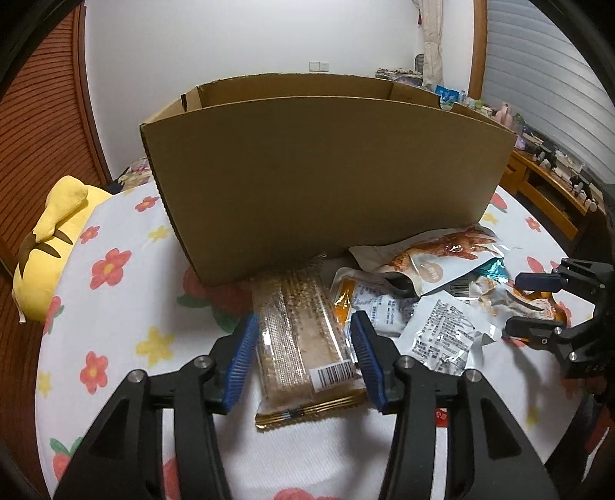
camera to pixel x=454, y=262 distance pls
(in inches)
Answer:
Approx. 6.0 inches
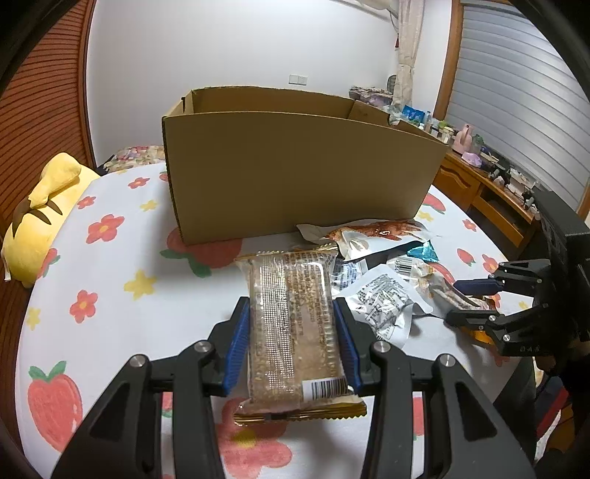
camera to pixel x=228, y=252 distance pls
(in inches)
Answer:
Approx. 7.9 inches
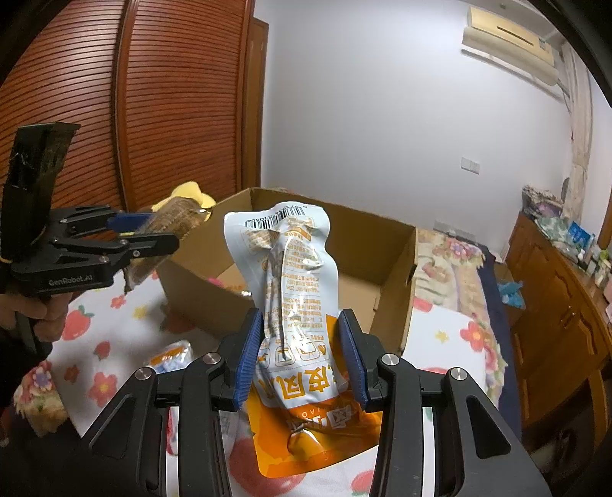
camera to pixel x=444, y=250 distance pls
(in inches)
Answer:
Approx. 41.9 inches
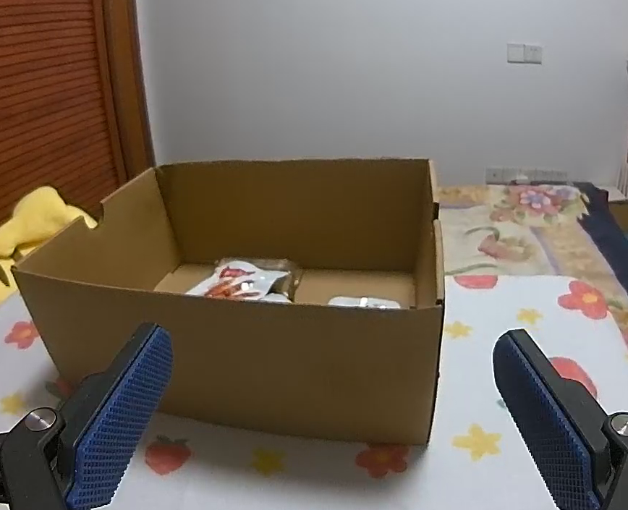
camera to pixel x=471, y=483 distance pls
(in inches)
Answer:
Approx. 9.5 inches
